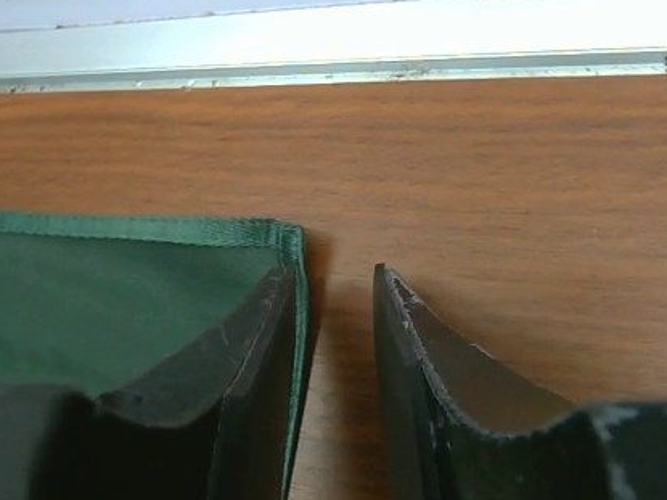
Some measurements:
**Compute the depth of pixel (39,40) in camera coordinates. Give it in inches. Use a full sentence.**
The range from the camera to pixel (39,40) is 9.7 inches.

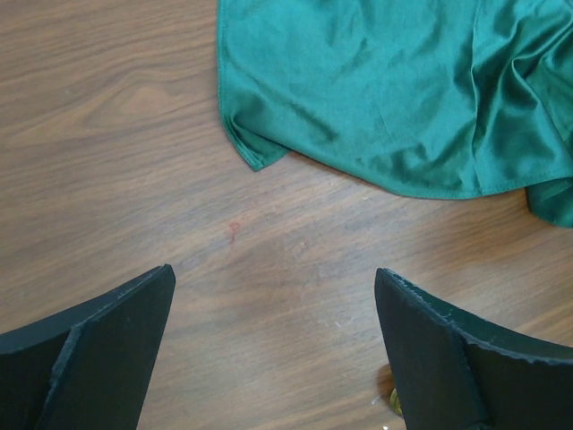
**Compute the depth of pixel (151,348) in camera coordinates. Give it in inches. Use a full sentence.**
The range from the camera to pixel (151,348) is 4.9 inches.

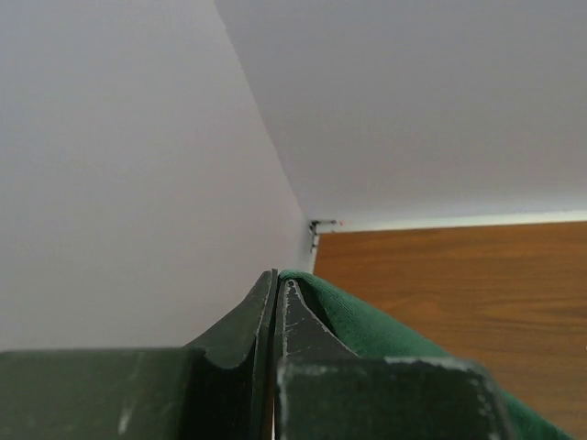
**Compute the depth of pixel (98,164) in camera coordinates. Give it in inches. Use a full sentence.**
The range from the camera to pixel (98,164) is 11.5 inches.

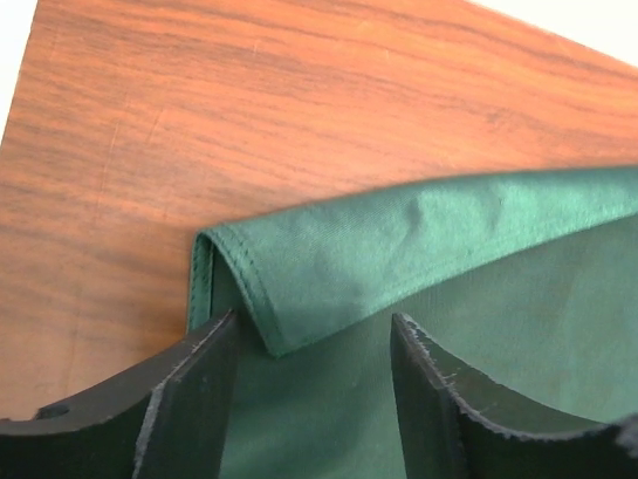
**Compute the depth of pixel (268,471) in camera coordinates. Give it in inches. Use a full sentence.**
The range from the camera to pixel (268,471) is 6.2 inches.

